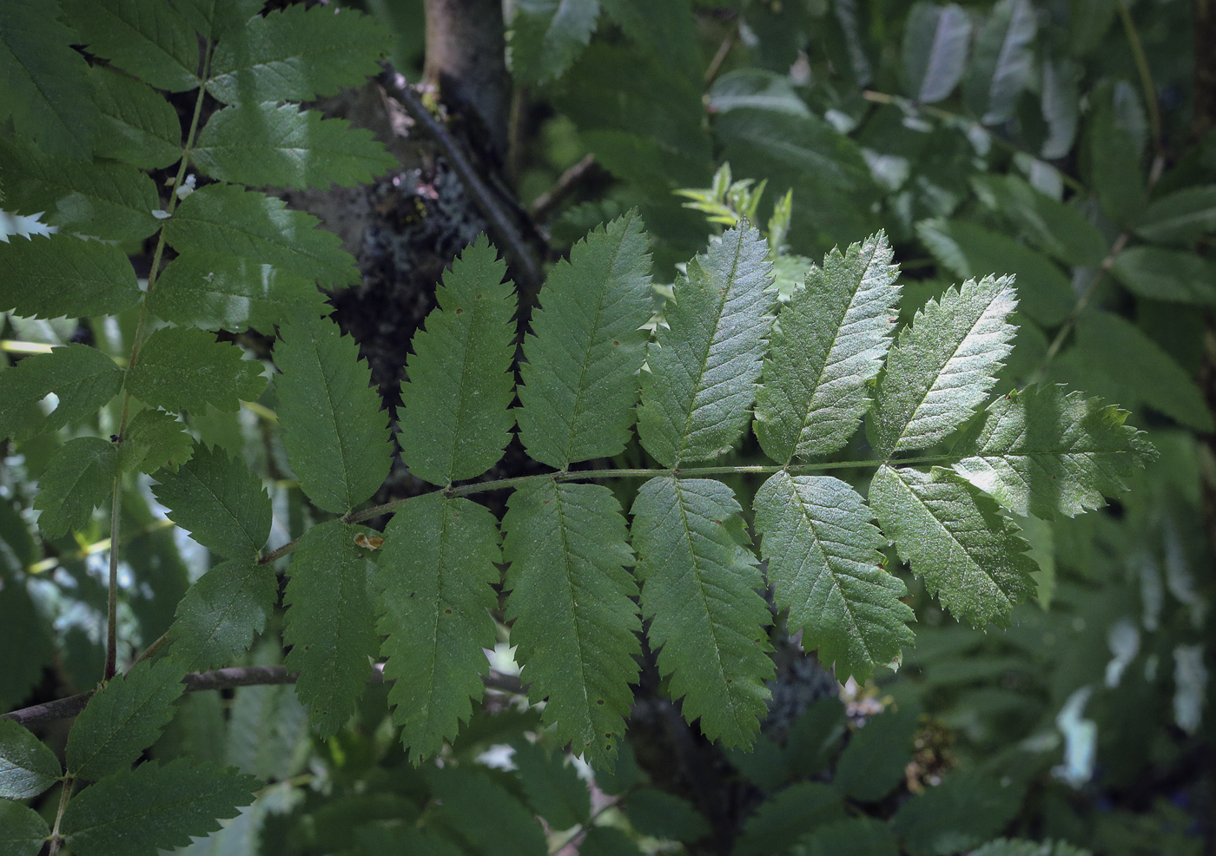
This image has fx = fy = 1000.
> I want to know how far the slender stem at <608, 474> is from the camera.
~0.171 metres
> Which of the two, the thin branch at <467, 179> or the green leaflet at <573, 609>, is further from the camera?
The thin branch
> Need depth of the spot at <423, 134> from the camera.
~0.249 metres
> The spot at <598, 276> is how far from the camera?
~0.173 metres
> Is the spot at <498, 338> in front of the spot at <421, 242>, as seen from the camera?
Yes
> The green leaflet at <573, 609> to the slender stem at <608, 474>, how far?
~0.024 metres
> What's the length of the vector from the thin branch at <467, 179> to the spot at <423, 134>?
~0.017 metres
